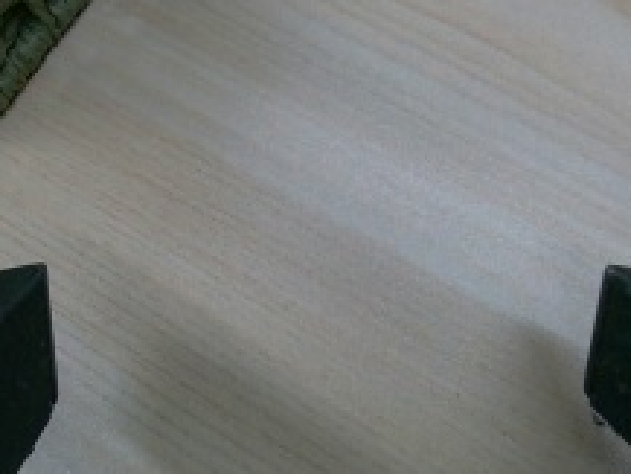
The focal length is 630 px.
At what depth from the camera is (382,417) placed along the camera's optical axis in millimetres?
108

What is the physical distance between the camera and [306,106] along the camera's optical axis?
4.96 inches

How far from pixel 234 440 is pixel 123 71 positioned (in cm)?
7.8

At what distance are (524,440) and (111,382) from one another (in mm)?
72

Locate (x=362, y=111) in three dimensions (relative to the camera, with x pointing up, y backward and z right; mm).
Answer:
(24, -125, 9)

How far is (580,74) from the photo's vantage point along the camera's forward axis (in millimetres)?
126

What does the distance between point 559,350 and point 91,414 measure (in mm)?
82

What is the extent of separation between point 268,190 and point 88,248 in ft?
0.120

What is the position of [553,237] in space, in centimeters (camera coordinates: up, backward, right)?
(0.0, -11.6, 4.2)

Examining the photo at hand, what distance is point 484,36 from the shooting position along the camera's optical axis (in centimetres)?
12.9

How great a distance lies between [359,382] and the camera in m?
0.110

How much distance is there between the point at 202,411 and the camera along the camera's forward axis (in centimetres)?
10.9

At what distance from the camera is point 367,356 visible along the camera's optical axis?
0.364 feet

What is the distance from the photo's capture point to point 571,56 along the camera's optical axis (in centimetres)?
12.7
